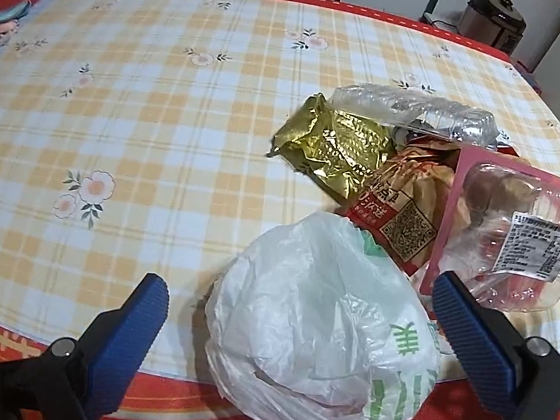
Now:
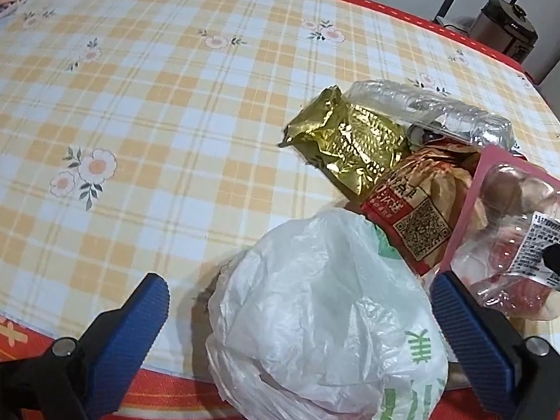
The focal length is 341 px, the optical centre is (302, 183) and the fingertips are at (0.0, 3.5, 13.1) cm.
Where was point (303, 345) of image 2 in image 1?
[293, 342]
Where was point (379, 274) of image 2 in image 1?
[364, 272]
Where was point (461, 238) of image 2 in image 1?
[447, 238]
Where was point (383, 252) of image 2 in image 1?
[368, 251]
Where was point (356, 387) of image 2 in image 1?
[344, 379]
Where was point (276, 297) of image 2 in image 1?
[265, 298]
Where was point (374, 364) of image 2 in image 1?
[360, 356]
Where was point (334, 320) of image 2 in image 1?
[320, 317]
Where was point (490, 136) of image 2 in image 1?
[472, 130]
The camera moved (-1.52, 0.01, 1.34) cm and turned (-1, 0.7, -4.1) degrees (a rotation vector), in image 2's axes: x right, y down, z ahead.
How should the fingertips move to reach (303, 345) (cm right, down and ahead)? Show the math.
Same point in image 1: (293, 342)
Lens distortion: too large to triangulate
Estimated depth: about 17.7 cm
Right of the camera: about 0.1 cm
Down from the camera: about 9.1 cm
From the fingertips = (right, down, depth) - fingertips = (0.1, 9.1, 17.7) - (0.0, 3.5, 13.1) = (0.1, 5.6, 4.6) cm
Between the fingers? no
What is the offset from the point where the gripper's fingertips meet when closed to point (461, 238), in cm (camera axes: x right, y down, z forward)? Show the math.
Same point in image 1: (447, 238)
Lens distortion: too large to triangulate
Estimated depth: about 23.2 cm
Right of the camera: about 11.9 cm
Down from the camera: about 4.1 cm
From the fingertips = (right, down, depth) - fingertips = (11.9, 4.1, 23.2) - (0.0, 3.5, 13.1) = (11.9, 0.6, 10.1) cm
Between the fingers? no
